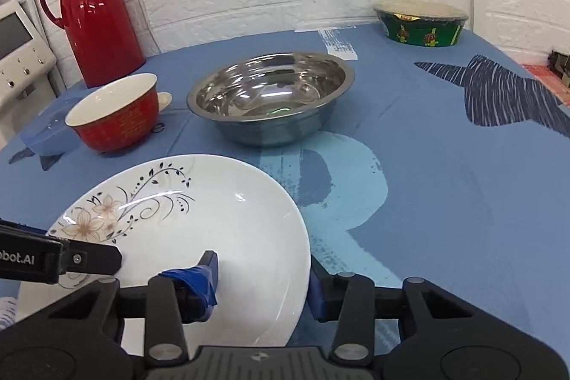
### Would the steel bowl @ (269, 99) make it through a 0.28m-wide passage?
Yes.

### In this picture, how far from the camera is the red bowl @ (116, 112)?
Roughly 26.1cm.

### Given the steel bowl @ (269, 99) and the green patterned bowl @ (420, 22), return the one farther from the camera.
The green patterned bowl.

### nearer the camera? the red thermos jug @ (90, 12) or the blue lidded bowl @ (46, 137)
The blue lidded bowl.

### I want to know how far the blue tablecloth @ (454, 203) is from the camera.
Roughly 17.9cm.

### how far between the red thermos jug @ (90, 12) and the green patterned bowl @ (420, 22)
Roughly 56.0cm.

